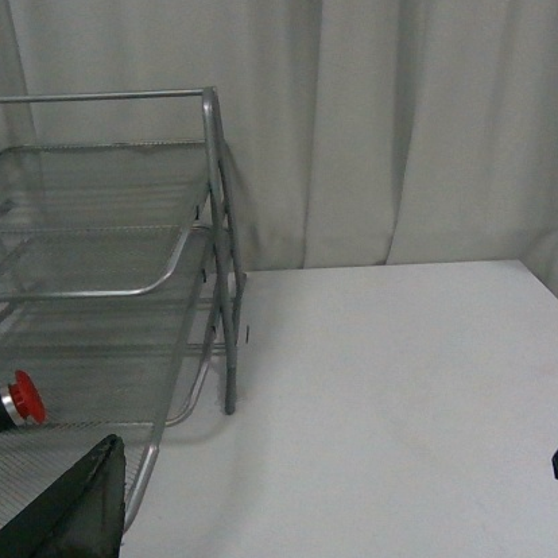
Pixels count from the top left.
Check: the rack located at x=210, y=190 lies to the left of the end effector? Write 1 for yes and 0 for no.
1
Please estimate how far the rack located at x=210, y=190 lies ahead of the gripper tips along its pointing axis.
407 mm
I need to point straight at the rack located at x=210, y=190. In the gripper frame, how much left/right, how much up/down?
72 mm left, then 77 mm down
